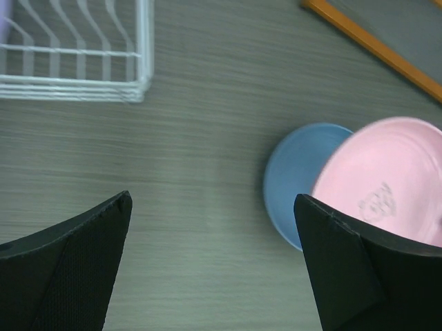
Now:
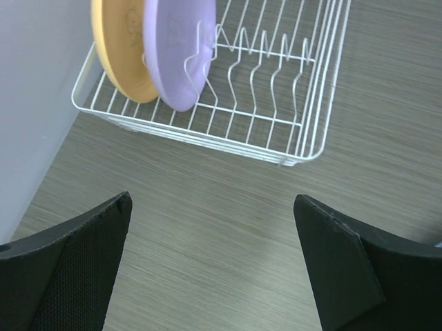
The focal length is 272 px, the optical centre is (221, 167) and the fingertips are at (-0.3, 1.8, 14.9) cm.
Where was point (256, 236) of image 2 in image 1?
[121, 183]
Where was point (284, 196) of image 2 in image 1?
[140, 134]
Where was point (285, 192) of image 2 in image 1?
[140, 130]
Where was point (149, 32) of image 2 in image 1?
out of view
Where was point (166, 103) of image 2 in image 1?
out of view
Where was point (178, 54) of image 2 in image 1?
out of view
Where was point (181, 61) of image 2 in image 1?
out of view
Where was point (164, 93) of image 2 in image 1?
out of view
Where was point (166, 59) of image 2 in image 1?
out of view
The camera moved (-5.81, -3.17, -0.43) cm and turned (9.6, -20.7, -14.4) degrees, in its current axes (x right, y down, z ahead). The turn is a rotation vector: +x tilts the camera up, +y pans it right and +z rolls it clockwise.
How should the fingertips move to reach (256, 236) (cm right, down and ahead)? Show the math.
Same point in image 1: (121, 183)
Lens distortion: small
Without the rotation = (121, 183) rotated by (-9.6, 20.7, 14.4) degrees = (215, 215)
Disparity in x = 215 - 256 = -41 px
Pixels from centre = 215 - 221 = -6 px
Depth = (focal length * move right - pixels from centre * move ahead) / disparity = (272 * (-5.81) - (-6) * (-0.43)) / (-41) = (-1580.32 - 2.58) / (-41) = -1582.9 / (-41) = 38.6 cm
Right of the camera = (x - centre x) * depth / focal length = (256 - 221) * 38.6 / 272 = 5.0 cm
Down from the camera = (y - centre y) * depth / focal length = (236 - 167) * 38.6 / 272 = 9.8 cm
From the fingertips = (right, down, depth) - fingertips = (5.0, 9.8, 38.6) - (-0.3, 1.8, 14.9) = (5.3, 8.0, 23.7) cm
Between the fingers? no
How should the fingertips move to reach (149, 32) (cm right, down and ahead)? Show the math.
Same point in image 1: out of view, so can't triangulate
Depth ≈ 27.4 cm
Right of the camera ≈ -7.3 cm
Down from the camera ≈ -13.8 cm
From the fingertips = (right, down, depth) - fingertips = (-7.3, -13.8, 27.4) - (-0.3, 1.8, 14.9) = (-7.0, -15.6, 12.5) cm
Between the fingers? no
